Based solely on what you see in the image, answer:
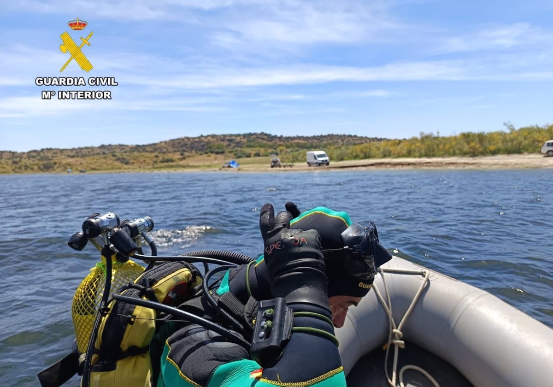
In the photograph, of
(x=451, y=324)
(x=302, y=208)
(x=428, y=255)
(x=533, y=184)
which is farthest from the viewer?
(x=533, y=184)

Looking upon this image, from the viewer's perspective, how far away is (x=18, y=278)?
22.7 feet

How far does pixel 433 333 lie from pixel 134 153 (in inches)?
3173

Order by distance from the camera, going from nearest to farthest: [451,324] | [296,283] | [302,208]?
1. [296,283]
2. [451,324]
3. [302,208]

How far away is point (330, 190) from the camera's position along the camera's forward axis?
19719 mm

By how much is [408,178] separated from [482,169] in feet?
18.1

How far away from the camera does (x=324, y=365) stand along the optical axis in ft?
3.63

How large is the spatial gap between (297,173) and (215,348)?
106ft

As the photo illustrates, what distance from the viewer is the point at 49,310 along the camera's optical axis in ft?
17.7

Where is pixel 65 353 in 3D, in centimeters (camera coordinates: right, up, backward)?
(-228, -172, -434)

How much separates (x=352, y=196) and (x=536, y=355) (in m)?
13.9

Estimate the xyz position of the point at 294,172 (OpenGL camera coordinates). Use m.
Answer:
(1.56, 1.79, -34.41)

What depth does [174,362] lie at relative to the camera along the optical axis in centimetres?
144

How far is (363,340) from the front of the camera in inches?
132

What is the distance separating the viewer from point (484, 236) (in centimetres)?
840

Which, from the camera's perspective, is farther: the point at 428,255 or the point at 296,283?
the point at 428,255

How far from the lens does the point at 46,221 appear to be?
41.7ft

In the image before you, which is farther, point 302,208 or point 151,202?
point 151,202

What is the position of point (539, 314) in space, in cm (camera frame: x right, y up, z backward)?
(296, -137, -453)

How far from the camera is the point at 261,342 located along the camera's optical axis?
3.70 feet

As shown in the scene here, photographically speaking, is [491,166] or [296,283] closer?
[296,283]

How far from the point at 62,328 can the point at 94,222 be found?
3.69 metres

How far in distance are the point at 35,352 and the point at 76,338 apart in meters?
3.08
